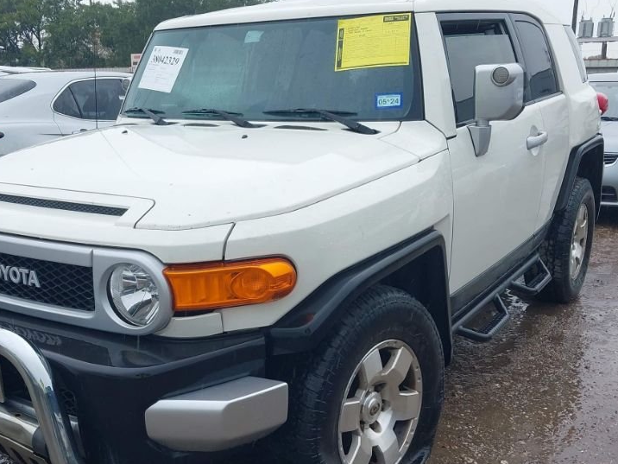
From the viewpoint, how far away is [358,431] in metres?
2.64

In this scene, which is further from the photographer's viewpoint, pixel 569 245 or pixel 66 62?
pixel 66 62

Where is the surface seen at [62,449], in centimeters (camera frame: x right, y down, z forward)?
(-74, 65, 212)

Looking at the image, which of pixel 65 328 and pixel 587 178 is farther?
pixel 587 178

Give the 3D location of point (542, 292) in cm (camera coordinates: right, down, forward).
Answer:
(161, 42, 520)

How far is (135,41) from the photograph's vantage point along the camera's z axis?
47.9 meters

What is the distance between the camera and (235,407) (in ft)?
6.91

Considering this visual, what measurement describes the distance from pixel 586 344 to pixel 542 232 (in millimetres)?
745

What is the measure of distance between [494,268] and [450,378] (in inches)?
27.8

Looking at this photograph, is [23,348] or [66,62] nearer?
[23,348]

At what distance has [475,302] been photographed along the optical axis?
358cm

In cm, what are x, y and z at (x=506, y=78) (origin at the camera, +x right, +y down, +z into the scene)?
(79, -62, 306)

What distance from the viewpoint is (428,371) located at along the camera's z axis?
290 cm

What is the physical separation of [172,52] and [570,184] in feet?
8.44

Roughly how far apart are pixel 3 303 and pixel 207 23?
196 centimetres

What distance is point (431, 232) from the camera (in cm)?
290

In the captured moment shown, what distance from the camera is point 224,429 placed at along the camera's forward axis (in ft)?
6.90

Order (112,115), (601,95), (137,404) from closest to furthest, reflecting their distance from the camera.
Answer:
(137,404)
(601,95)
(112,115)

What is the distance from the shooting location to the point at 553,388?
3.93 m

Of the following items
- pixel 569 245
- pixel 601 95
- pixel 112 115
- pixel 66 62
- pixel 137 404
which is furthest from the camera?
pixel 66 62

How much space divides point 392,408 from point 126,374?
1.15 m

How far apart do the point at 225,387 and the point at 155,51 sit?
2325 mm

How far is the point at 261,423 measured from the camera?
220 centimetres
